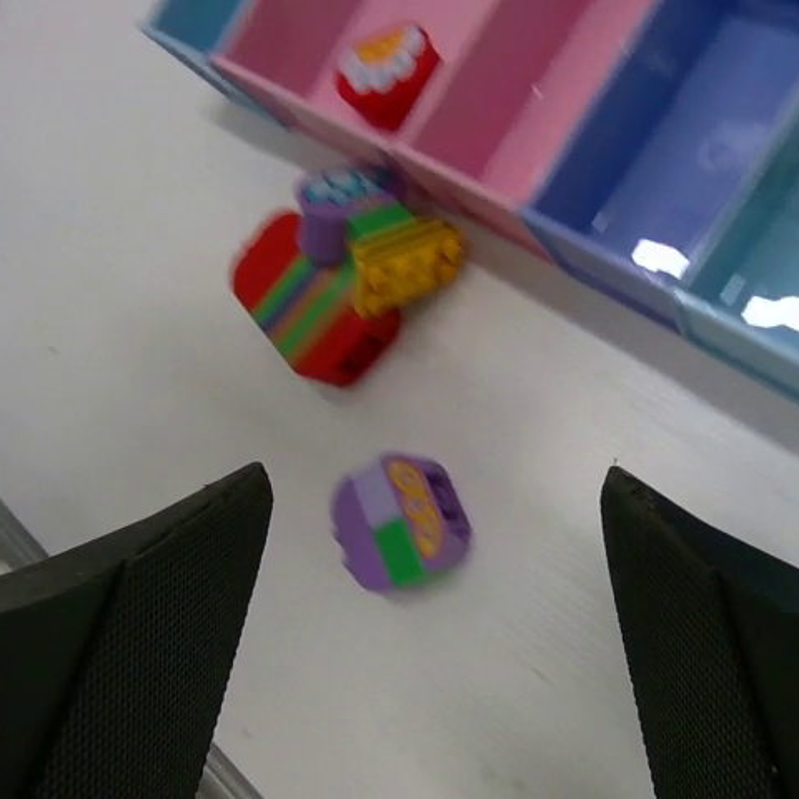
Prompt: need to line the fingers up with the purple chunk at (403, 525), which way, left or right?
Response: left

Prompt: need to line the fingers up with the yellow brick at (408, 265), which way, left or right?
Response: left

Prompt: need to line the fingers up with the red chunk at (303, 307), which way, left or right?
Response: left

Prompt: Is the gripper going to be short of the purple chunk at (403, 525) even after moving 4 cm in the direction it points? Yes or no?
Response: yes

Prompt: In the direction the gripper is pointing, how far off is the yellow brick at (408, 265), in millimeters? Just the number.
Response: 183

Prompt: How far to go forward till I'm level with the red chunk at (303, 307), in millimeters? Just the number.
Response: 196

